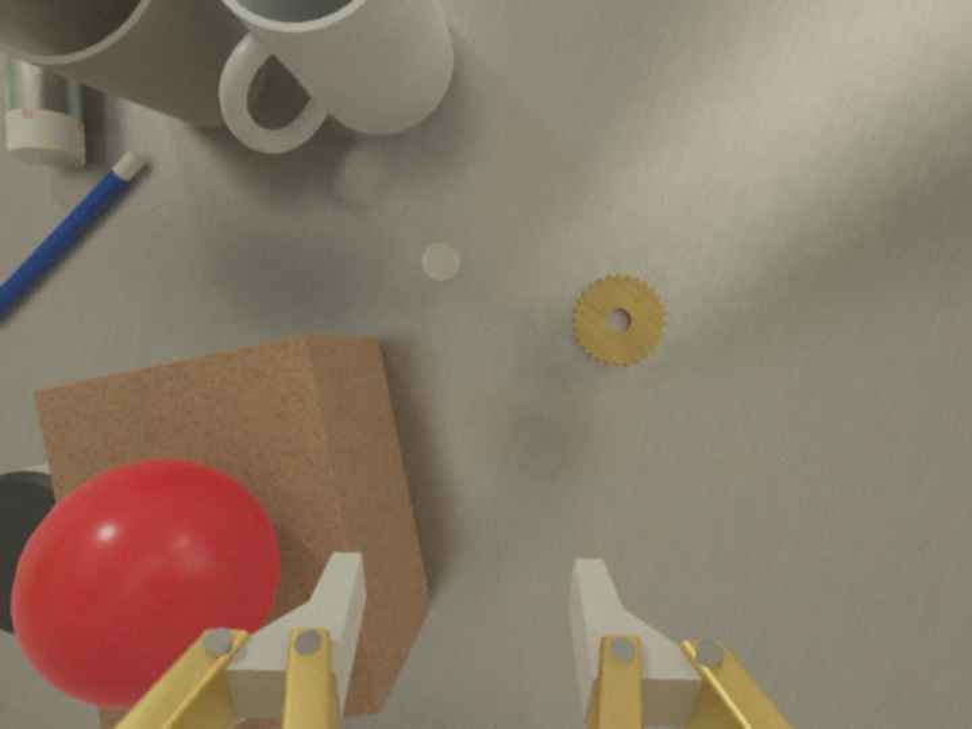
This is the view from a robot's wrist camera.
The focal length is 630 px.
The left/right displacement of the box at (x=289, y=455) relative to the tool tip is 6.9 cm left.
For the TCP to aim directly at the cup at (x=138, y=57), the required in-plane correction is 13.0 cm left and 8.4 cm up.
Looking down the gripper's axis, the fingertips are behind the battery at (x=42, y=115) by 24.1 cm.
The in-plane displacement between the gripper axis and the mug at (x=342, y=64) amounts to 5.2 cm left and 8.1 cm up.
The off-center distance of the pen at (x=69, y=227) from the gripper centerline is 21.8 cm left.
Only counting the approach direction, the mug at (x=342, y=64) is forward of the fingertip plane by 18.0 cm.
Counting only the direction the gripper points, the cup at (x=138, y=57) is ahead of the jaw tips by 17.9 cm.
